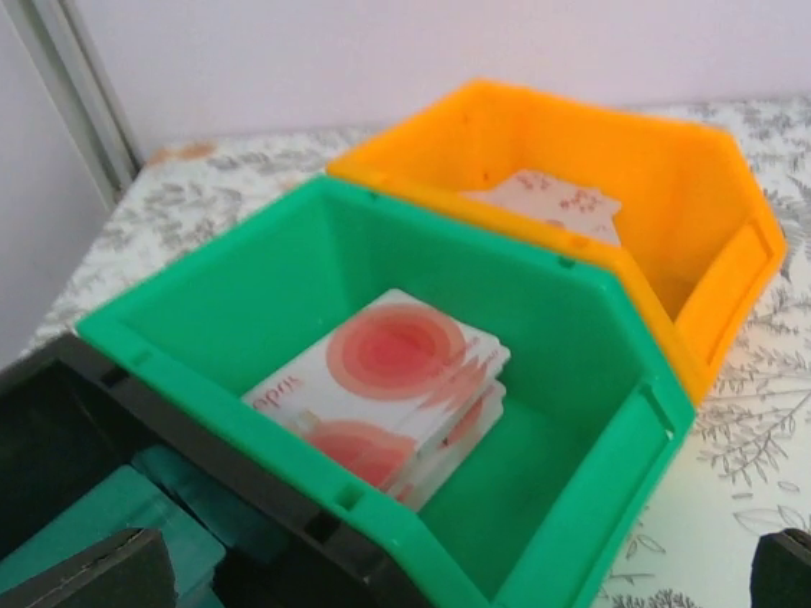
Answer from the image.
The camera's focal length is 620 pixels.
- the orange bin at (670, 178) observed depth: 30.1 centimetres.
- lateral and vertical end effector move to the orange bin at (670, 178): 10.1 centimetres right / 1.7 centimetres up.
